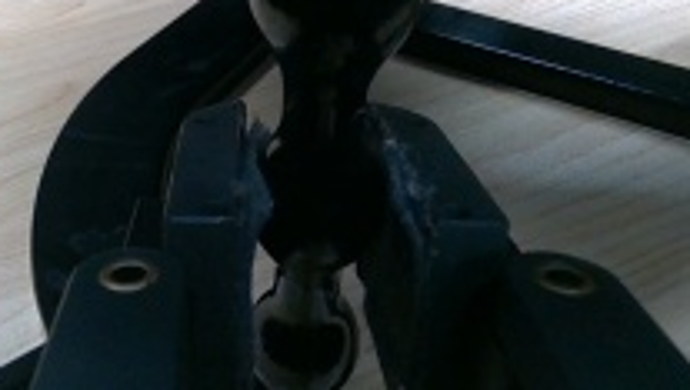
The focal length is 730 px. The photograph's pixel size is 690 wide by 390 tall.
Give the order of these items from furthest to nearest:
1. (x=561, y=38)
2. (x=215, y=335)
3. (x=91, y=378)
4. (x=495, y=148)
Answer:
(x=561, y=38) > (x=495, y=148) > (x=215, y=335) > (x=91, y=378)

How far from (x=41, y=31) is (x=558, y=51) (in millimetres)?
217

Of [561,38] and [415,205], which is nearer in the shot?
[415,205]

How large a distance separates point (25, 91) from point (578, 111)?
213 mm

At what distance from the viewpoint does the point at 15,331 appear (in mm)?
190

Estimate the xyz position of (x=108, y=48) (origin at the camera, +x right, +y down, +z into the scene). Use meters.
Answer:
(-0.100, -0.062, 0.292)

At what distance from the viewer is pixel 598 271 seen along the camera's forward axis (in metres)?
0.078

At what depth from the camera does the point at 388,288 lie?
0.291ft

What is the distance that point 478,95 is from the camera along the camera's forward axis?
0.292 meters

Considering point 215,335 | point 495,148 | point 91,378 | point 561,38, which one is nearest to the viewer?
point 91,378

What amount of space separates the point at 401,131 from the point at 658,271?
165 mm

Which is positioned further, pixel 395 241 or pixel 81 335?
pixel 395 241

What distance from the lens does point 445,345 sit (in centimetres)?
8.2

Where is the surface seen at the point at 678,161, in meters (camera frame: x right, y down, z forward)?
(0.116, -0.013, 0.274)

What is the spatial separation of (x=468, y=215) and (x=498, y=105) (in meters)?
0.217

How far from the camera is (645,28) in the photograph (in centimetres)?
34.1

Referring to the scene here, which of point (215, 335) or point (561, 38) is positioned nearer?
point (215, 335)

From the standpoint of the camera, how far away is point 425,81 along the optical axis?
0.968ft

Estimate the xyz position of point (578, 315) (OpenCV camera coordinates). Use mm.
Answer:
(21, 11, 71)

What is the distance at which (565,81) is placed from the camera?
29.2cm

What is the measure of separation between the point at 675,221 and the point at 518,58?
3.34 inches

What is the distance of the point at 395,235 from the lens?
0.086 meters
